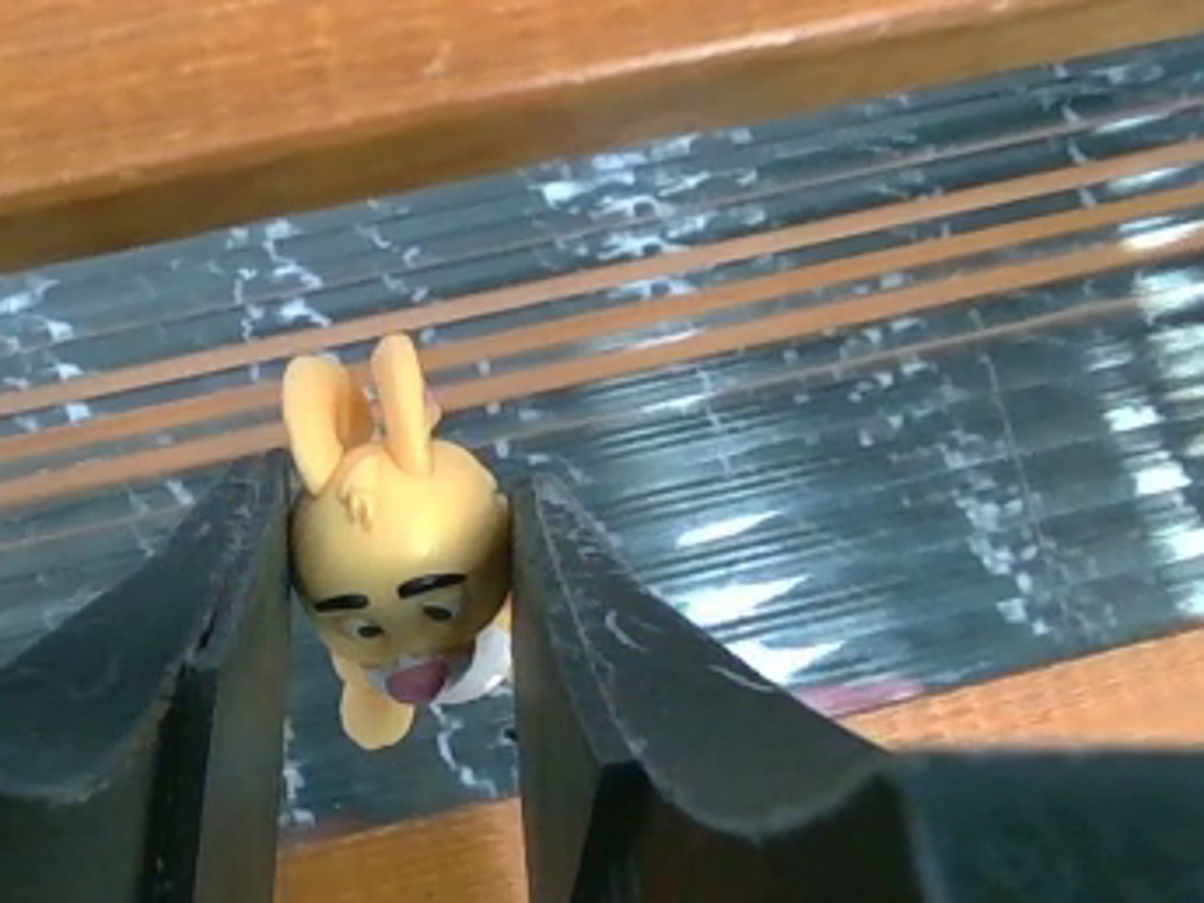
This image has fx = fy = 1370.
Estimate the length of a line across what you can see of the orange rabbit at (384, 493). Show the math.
True size ≈ 3.8 cm
Opposite edges: (341, 366), (456, 700)
Size in pixels = sqrt((456 - 341)^2 + (700 - 366)^2) = 353 px
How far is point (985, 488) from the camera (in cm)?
35.4
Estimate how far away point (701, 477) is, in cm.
35.6
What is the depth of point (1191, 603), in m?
0.340
